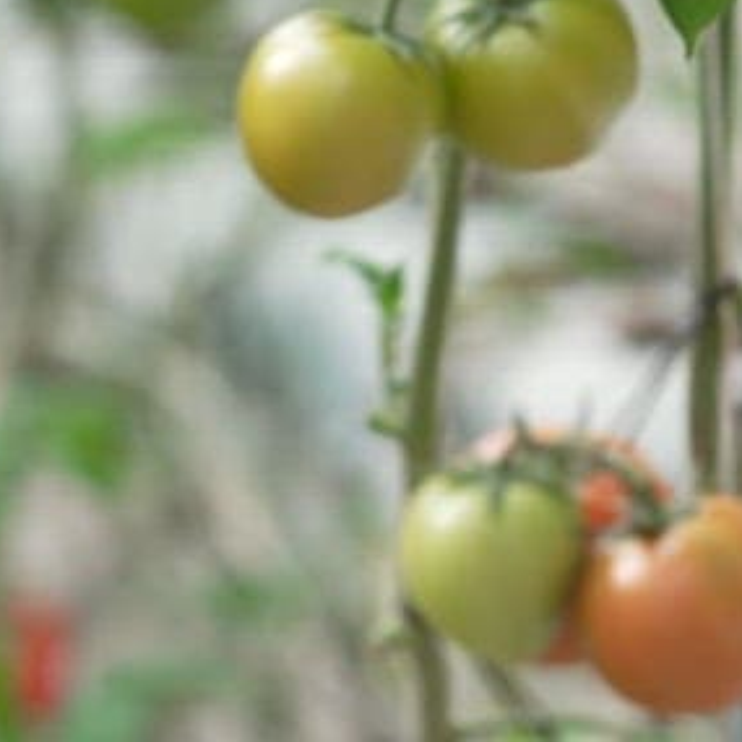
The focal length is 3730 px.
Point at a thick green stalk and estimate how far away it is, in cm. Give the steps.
Pixel: (714, 266)
Endpoints: (709, 490), (730, 11)
Size in pixels = √((730 − 709)² + (490 − 11)²) = 479 px
True size ≈ 14.9 cm
Distance = focal length × true size ÷ size in pixels = 3730 × 14.9 ÷ 479 = 116.0 cm
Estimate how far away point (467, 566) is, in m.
1.104
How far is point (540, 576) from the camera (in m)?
1.122
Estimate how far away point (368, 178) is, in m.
1.015
